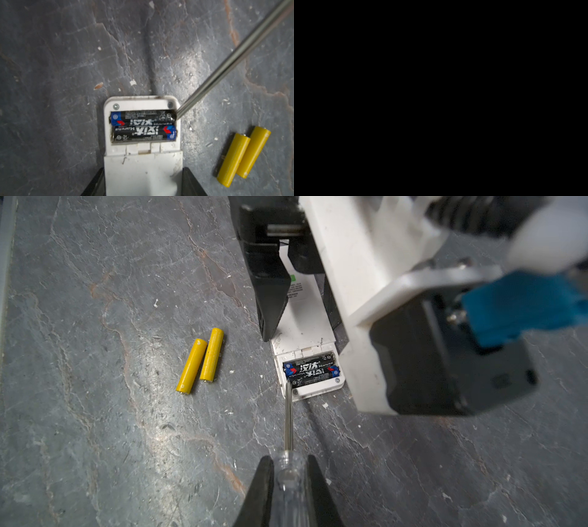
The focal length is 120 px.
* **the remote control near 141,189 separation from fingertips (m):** 0.010
